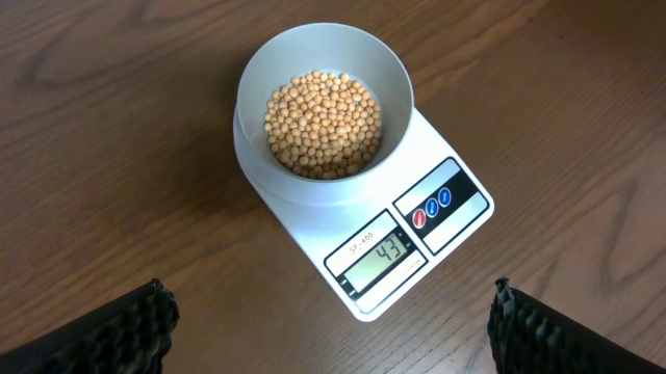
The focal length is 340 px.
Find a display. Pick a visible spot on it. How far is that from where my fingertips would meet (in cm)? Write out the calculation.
Where the fingertips would meet: pixel (332, 306), depth ≈ 9.5 cm
Display: pixel (389, 250), depth ≈ 27.1 cm
Ahead = object depth − fingertip depth = 27.1 − 9.5 = 17.6 cm
Right of the fingertips ≈ 4.4 cm
Down from the fingertips ≈ 1.7 cm
Total distance = √(ahead² + right² + down²) = √(17.6² + 4.4² + 1.7²) = 18.2 cm
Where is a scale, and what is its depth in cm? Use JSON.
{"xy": [378, 224], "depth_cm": 27.3}
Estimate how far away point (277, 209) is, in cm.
26.8
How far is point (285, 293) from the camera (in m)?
0.277
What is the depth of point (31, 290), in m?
0.270
